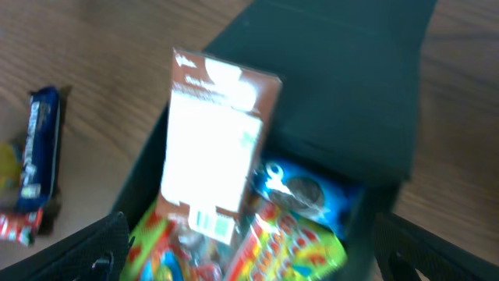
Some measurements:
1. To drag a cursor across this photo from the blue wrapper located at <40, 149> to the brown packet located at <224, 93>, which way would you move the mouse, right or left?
Right.
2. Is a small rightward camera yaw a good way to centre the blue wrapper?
No.
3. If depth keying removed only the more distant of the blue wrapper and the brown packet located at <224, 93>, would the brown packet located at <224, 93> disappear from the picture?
No.
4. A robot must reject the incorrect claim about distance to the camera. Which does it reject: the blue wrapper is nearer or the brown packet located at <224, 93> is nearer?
The blue wrapper is nearer.
